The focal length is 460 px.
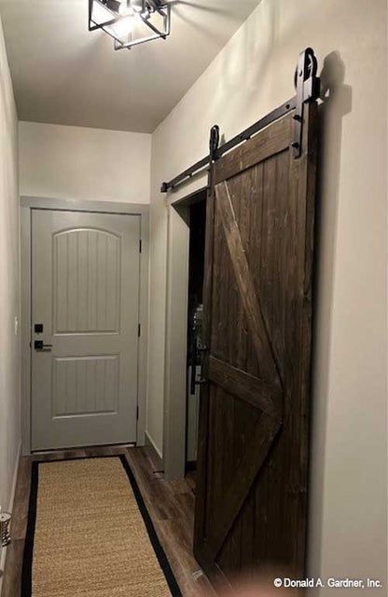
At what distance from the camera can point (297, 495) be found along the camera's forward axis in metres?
1.60

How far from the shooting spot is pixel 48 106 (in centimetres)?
334

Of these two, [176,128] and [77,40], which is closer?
[77,40]

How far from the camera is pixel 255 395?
6.21 feet

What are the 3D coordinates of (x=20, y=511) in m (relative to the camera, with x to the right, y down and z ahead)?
(-1.09, 1.35, 2.90)

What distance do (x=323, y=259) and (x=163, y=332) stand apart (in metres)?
2.19

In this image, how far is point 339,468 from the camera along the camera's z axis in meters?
1.46

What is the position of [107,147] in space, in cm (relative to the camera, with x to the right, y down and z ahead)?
(-74, -129, 392)

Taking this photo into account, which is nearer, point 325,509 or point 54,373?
point 325,509

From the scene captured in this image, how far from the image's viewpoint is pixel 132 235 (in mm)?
4016

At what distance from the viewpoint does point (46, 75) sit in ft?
9.17

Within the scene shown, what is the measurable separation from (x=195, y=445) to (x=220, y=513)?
137 cm

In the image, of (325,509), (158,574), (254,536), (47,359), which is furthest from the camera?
(47,359)

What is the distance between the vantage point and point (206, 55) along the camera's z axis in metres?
2.48

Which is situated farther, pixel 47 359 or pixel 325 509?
pixel 47 359

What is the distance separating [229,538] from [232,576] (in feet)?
0.50

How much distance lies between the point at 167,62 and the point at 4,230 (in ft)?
4.24

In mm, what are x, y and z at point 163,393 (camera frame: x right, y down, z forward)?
(-234, 734, 3549)

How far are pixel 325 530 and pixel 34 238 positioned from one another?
3.11 meters

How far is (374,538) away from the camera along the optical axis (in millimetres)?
1295

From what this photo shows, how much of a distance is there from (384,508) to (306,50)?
4.71 feet

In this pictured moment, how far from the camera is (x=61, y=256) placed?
384cm

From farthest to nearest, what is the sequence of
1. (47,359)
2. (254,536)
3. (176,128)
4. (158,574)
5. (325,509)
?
1. (47,359)
2. (176,128)
3. (158,574)
4. (254,536)
5. (325,509)
